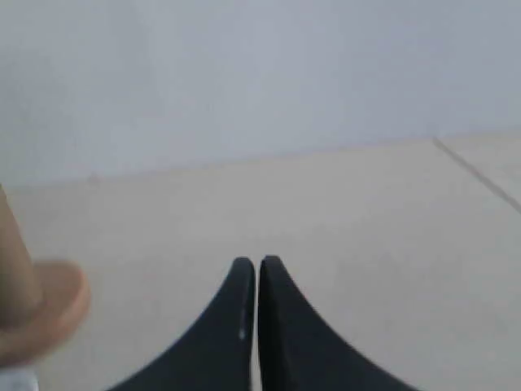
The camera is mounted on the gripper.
Q1. Which direction and how far sideways to align the fingertips with the cardboard tube at (20, 289)?
A1. Left 21.2 centimetres

Q2. In the direction the gripper is pointing, how far off is the cardboard tube at (20, 289)?
A2. ~20.8 centimetres

Q3. How far ahead of the fingertips, along the gripper's axis, is the wooden holder at (45, 295)?
A3. ~23.3 centimetres

Q4. can u tell if the wooden holder at (45, 295) is left or right of gripper
A4. Left

